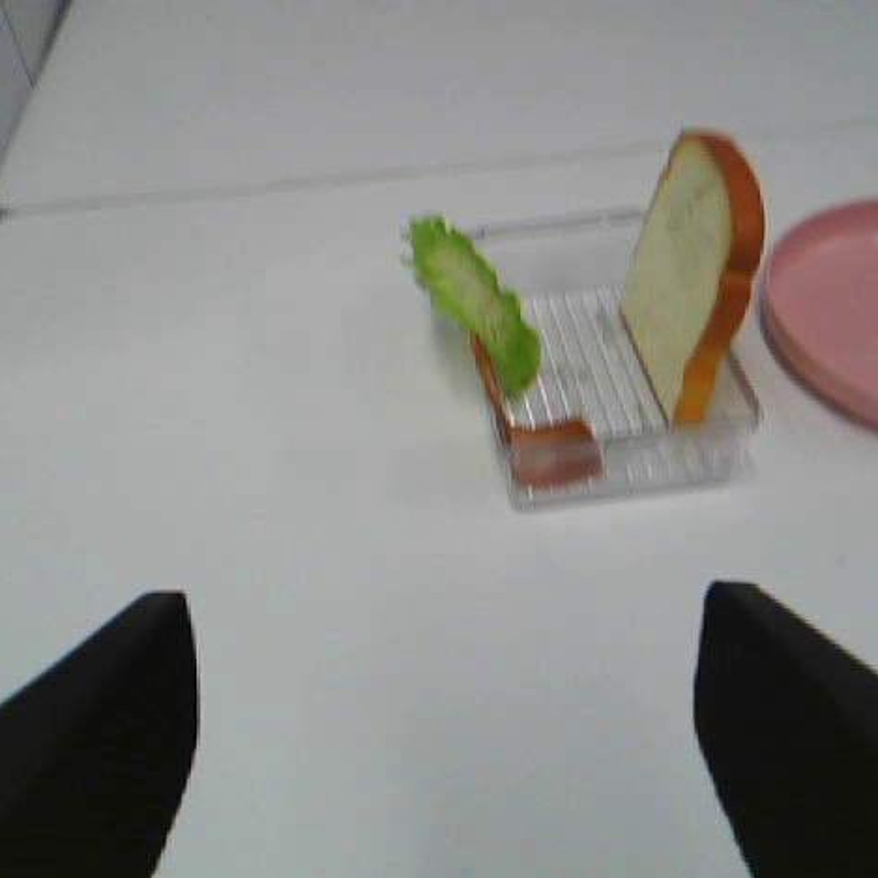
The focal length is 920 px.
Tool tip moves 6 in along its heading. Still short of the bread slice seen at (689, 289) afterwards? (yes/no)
yes
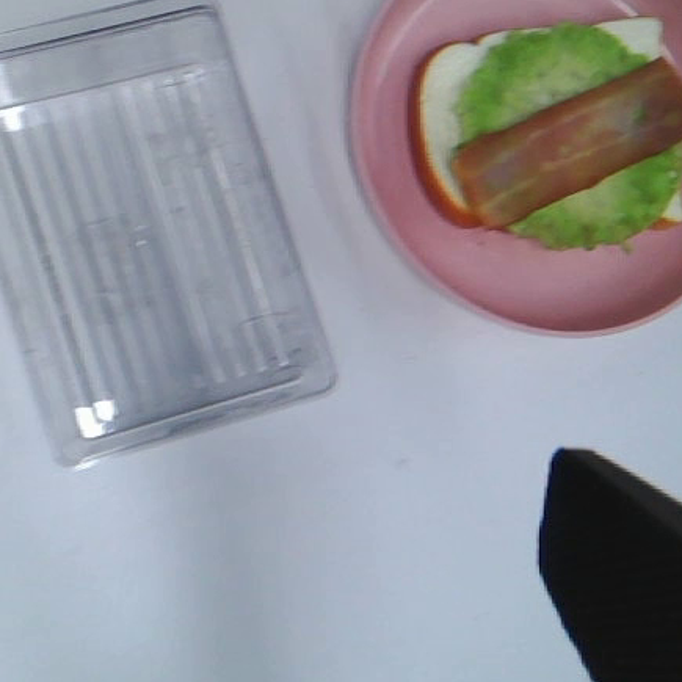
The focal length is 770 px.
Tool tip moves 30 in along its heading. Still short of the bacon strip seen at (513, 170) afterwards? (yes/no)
no
